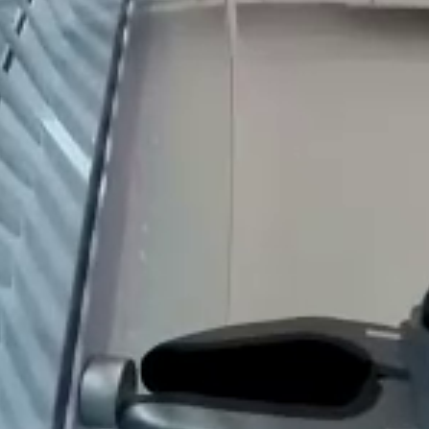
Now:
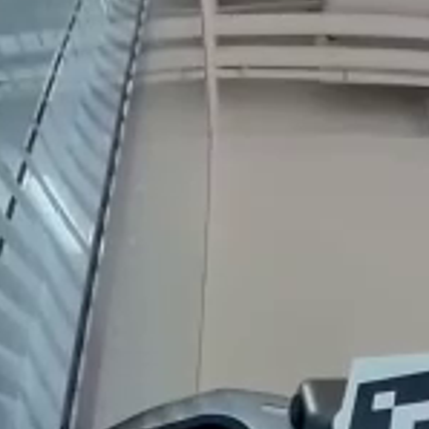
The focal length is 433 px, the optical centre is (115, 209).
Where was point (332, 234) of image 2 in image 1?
[362, 162]
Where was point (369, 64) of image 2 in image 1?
out of view
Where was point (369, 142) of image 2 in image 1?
[399, 67]
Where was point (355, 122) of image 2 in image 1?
[383, 46]
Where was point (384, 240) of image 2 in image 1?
[416, 167]
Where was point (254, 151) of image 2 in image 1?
[280, 79]
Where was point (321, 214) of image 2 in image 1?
[350, 141]
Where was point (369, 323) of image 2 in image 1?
[402, 252]
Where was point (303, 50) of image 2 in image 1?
out of view
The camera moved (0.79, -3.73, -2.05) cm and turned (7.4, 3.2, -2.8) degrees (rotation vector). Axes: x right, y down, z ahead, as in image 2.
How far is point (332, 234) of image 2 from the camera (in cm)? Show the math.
In image 1: (362, 162)
Lens distortion: too large to triangulate
Depth ≈ 166.3 cm
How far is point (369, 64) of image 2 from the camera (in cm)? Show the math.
In image 1: out of view, so can't triangulate
Depth ≈ 165.3 cm
